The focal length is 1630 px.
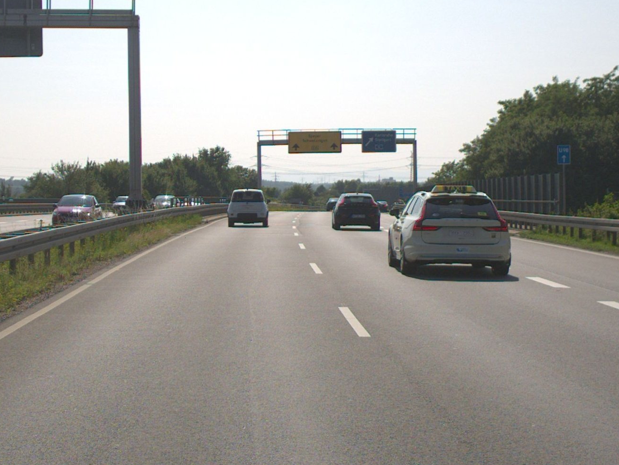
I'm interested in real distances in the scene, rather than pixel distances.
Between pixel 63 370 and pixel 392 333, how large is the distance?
4.91 meters

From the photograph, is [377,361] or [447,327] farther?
[447,327]

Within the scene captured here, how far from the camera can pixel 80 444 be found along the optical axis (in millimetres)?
9788

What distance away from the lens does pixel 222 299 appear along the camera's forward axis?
72.2ft

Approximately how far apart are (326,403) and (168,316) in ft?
25.3

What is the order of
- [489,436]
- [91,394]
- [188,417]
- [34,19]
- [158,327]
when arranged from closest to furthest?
[489,436] → [188,417] → [91,394] → [158,327] → [34,19]

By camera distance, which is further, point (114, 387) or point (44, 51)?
point (44, 51)

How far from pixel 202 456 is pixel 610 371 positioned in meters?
5.70

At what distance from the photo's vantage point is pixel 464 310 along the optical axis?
20713 millimetres

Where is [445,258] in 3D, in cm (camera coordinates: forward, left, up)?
(2665, -223, -41)

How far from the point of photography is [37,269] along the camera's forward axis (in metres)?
24.4

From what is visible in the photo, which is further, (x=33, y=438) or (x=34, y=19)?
(x=34, y=19)

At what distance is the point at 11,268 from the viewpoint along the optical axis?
2302cm

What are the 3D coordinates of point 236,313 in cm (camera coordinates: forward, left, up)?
(1979, 89, -98)

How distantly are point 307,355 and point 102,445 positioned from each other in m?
5.49

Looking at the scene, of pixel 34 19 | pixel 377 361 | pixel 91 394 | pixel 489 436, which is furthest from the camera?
pixel 34 19

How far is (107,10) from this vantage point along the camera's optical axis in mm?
50939

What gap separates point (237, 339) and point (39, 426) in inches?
245

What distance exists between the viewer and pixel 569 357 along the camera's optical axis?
597 inches

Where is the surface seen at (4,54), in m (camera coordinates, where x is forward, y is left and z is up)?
(51.36, 9.70, 5.60)

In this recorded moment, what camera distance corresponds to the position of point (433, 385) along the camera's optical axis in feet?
42.4

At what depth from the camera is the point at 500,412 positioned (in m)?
11.3

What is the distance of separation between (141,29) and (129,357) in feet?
121
